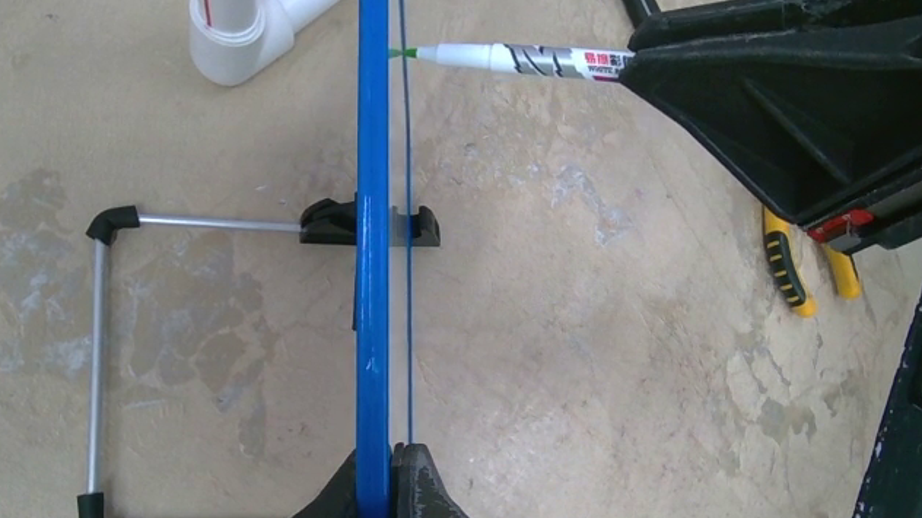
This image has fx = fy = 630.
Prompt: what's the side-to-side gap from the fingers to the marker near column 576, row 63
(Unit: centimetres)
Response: Just about 6.0 centimetres to the right.

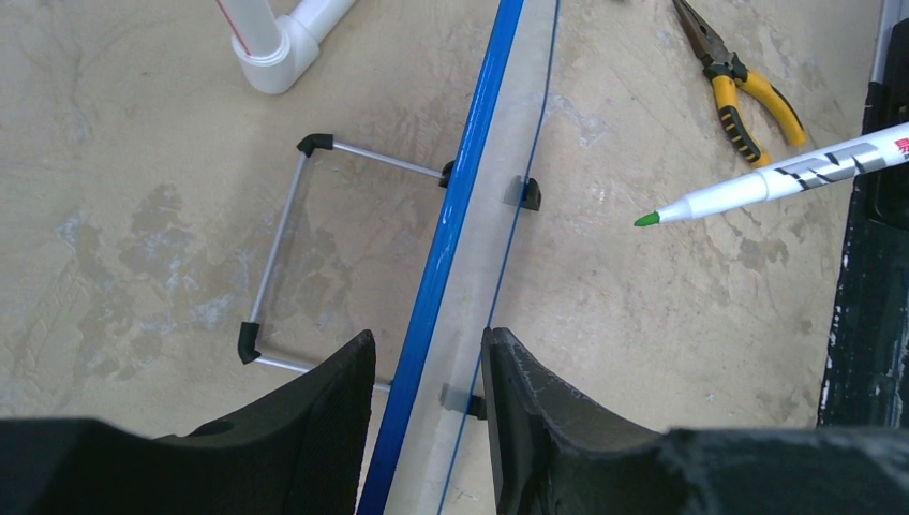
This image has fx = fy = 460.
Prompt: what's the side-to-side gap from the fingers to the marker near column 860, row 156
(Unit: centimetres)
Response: Just about 11.8 centimetres to the right.

